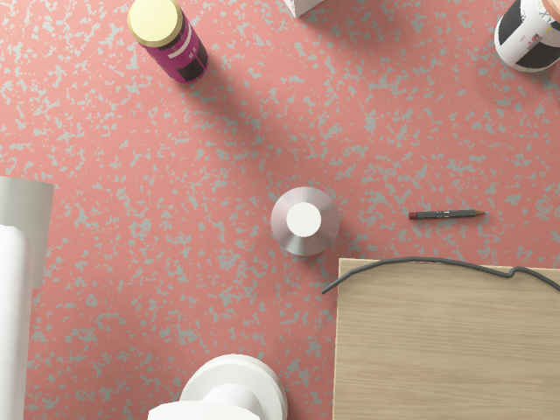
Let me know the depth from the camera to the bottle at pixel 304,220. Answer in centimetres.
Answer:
49 centimetres.
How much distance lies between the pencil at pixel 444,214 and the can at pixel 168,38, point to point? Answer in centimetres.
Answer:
35 centimetres.
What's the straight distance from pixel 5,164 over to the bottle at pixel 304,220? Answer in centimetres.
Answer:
40 centimetres.
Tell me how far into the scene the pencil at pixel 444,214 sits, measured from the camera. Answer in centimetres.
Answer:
62 centimetres.
